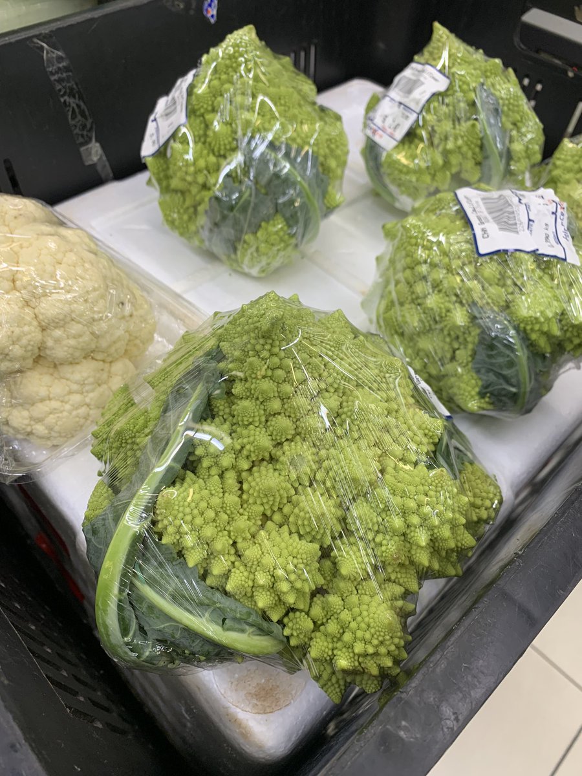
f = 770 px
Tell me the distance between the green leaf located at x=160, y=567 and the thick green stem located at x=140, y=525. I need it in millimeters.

I'd say 19 mm.

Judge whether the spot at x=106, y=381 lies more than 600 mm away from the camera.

no

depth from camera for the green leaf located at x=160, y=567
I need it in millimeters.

Depth: 313 mm.

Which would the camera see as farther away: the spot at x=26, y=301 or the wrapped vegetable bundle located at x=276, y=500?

That would be the spot at x=26, y=301.

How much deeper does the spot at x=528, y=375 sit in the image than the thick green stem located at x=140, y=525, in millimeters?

96 mm.

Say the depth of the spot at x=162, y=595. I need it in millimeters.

Around 312 mm.

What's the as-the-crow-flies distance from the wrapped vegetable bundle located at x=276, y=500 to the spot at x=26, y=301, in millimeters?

Close to 157 mm.

